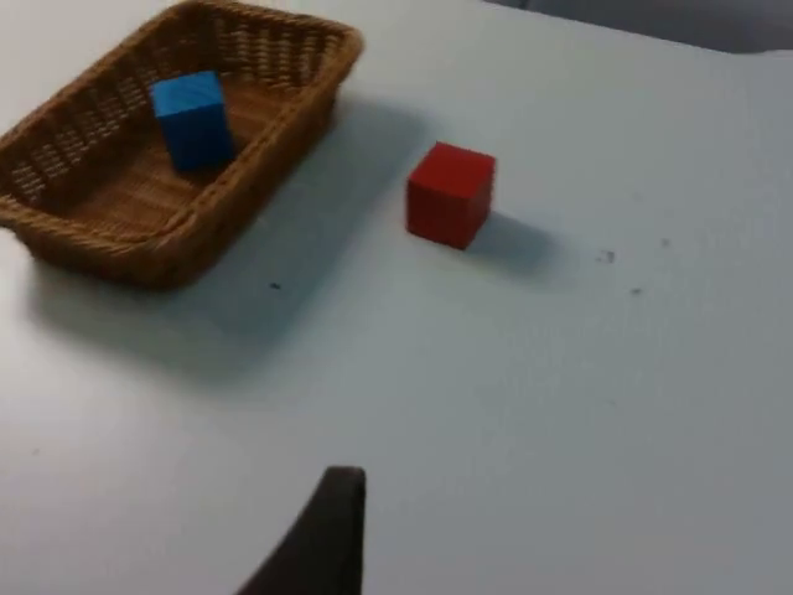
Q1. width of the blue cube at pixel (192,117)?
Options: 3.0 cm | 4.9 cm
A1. 4.9 cm

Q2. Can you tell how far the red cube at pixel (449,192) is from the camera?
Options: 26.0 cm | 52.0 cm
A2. 52.0 cm

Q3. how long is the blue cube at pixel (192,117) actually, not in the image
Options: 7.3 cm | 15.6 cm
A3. 7.3 cm

